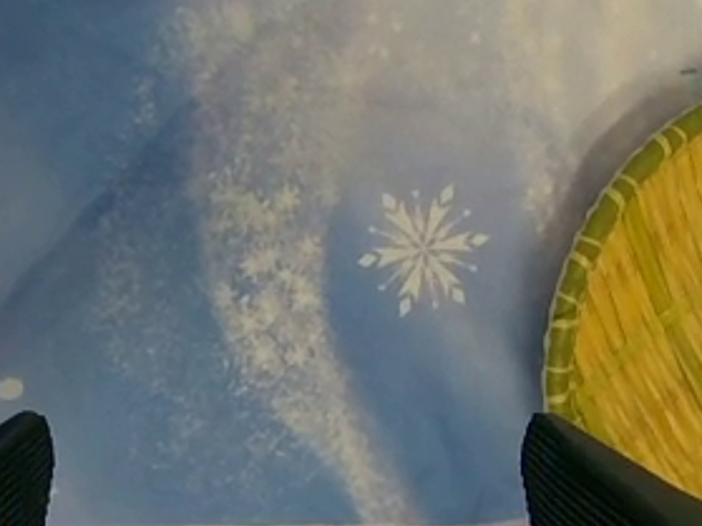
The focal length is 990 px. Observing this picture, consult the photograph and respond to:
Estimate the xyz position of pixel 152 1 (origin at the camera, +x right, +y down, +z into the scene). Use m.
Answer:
(-0.056, -0.073, 0.279)

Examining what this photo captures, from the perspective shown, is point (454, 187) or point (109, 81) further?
point (454, 187)

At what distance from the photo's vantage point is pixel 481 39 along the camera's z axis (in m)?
0.312

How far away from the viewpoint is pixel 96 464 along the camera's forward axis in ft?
0.954

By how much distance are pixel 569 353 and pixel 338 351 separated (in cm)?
7.5

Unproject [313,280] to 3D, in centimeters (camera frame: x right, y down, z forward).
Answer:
(-1.2, 0.6, 30.6)

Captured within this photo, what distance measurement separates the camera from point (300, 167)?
0.298m

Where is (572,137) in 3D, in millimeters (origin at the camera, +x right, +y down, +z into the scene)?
(72, -41, 329)

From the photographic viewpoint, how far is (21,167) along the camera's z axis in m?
0.273

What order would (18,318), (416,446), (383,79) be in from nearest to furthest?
(18,318) < (383,79) < (416,446)

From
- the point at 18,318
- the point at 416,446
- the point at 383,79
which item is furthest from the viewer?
the point at 416,446

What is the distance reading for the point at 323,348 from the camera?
311 millimetres

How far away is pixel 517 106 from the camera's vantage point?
32.1 centimetres

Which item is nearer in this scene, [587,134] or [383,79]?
[383,79]

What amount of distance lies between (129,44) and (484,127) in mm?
113

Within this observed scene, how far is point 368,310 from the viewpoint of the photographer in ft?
1.033

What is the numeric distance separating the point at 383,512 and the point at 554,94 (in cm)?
14.8

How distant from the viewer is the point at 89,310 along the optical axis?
0.927 ft

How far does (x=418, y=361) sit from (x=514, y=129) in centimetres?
8.0

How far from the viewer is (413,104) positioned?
1.009ft

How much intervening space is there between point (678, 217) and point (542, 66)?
6.8 cm

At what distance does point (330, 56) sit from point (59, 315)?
4.33 inches

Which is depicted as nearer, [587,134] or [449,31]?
[449,31]
